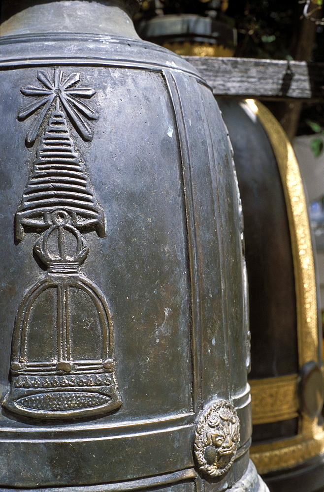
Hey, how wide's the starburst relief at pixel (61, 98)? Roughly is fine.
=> 10 centimeters
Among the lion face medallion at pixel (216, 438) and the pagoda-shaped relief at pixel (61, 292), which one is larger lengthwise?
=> the pagoda-shaped relief
